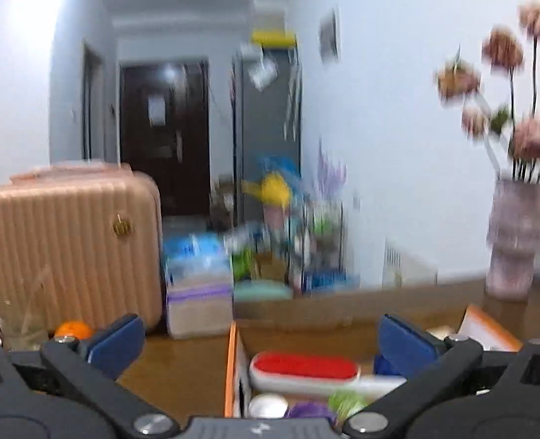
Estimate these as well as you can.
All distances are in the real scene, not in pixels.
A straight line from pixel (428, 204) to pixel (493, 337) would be 102 centimetres long.
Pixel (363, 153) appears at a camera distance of 190 centimetres.
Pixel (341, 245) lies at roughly 227 centimetres from the camera.
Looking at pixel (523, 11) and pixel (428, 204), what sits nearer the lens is pixel (523, 11).
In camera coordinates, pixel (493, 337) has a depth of 39 centimetres.
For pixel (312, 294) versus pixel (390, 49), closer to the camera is pixel (312, 294).
